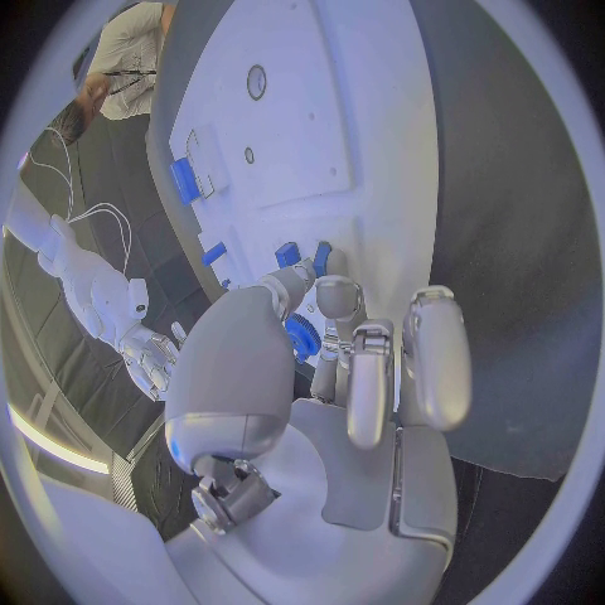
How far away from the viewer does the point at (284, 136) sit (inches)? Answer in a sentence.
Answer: In camera coordinates, the point at (284, 136) has a depth of 3.9 in.
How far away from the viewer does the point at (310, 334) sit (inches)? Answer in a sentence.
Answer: In camera coordinates, the point at (310, 334) has a depth of 8.5 in.
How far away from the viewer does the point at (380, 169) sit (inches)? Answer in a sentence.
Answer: In camera coordinates, the point at (380, 169) has a depth of 3.2 in.
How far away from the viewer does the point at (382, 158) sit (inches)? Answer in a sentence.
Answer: In camera coordinates, the point at (382, 158) has a depth of 3.0 in.
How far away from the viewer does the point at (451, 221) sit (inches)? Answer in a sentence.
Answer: In camera coordinates, the point at (451, 221) has a depth of 2.8 in.
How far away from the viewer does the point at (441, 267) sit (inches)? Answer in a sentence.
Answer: In camera coordinates, the point at (441, 267) has a depth of 3.5 in.
